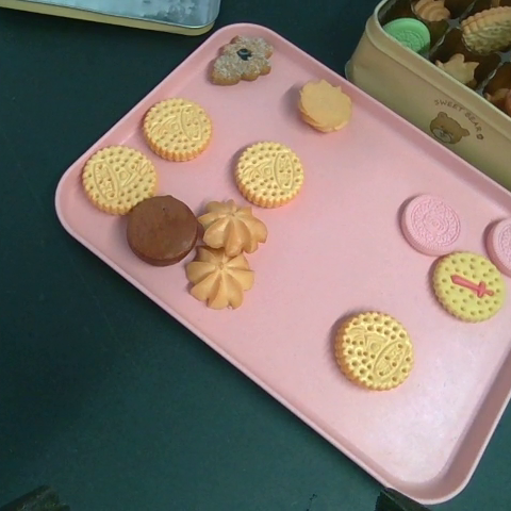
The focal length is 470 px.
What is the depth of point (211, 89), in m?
0.34
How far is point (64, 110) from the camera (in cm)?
32.9
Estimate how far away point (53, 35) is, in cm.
35.0
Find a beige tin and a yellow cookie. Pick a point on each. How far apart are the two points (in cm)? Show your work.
Beige tin: at (388, 69), depth ≈ 32.6 cm
Yellow cookie: at (468, 286), depth ≈ 30.5 cm
Difference in the image plane ≈ 15.9 cm
Depth difference = 32.6 - 30.5 = 2.1 cm
Total distance = √(difference in the image plane² + depth difference²) = √(15.9² + 2.1²) = 16.0 cm
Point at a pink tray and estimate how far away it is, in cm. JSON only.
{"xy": [338, 265], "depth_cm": 30.8}
